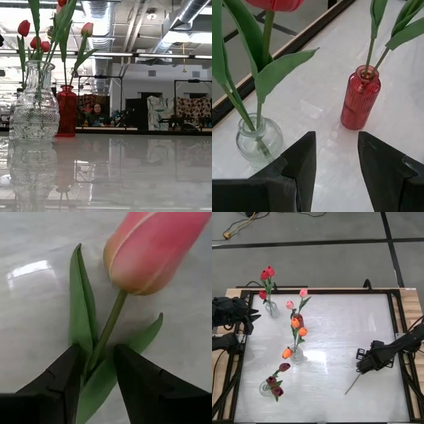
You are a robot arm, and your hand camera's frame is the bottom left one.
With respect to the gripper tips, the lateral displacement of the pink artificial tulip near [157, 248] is 0.9 inches to the right.
